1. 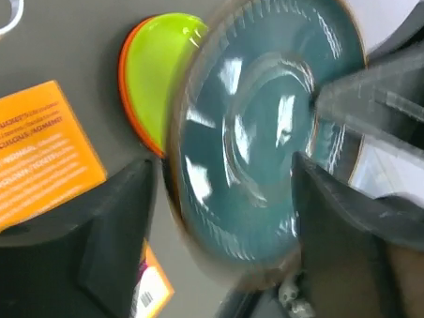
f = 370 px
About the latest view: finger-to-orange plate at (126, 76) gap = 7.1 inches
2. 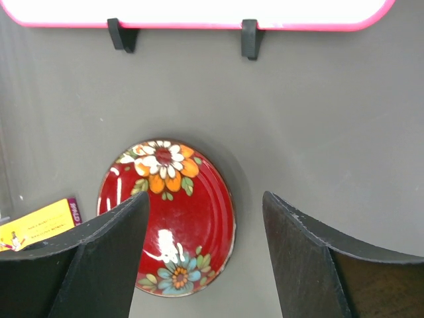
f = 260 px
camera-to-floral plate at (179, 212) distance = 10.3 inches
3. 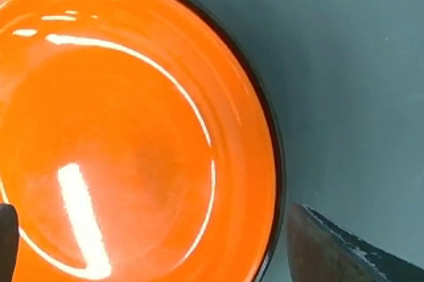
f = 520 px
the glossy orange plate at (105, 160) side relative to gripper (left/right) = left
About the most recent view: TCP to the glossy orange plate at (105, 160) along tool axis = 2.0 inches
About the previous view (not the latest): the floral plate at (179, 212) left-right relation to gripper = left
